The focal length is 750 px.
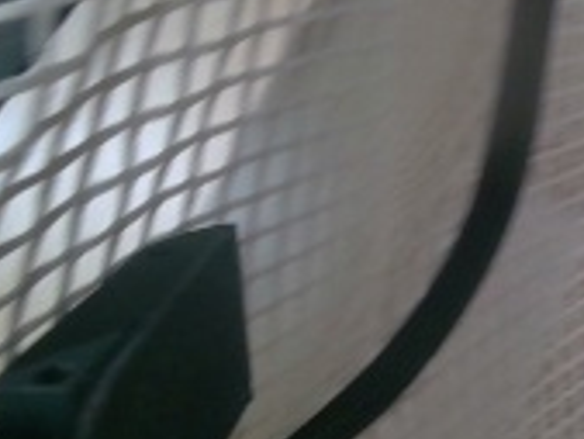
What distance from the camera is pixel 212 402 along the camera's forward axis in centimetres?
9.1

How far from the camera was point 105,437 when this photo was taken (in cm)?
7.0

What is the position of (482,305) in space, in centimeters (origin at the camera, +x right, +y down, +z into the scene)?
(6.2, 2.8, 23.9)

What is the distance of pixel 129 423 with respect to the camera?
74 millimetres

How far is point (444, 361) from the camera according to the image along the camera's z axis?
9.26 inches

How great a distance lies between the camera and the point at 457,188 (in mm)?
276

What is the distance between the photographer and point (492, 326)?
234 millimetres

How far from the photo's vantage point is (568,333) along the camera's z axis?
8.71 inches

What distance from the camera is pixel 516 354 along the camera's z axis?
226 mm

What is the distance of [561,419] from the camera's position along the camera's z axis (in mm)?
211
